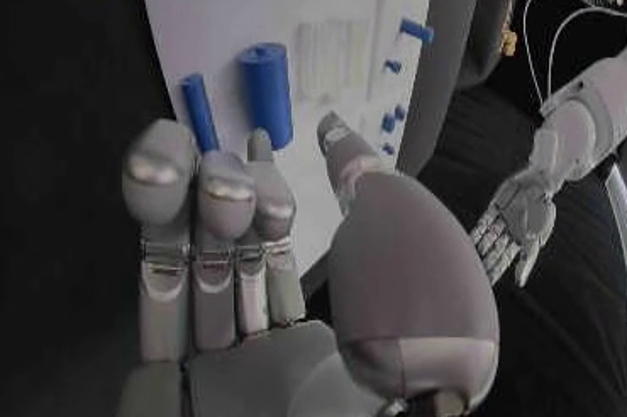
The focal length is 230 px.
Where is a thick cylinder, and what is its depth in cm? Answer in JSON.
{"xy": [263, 92], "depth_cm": 14.1}
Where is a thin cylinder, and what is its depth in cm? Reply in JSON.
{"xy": [199, 111], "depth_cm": 12.8}
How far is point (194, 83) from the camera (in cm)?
11.9
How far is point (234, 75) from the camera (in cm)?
15.1
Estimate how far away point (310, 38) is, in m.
0.18
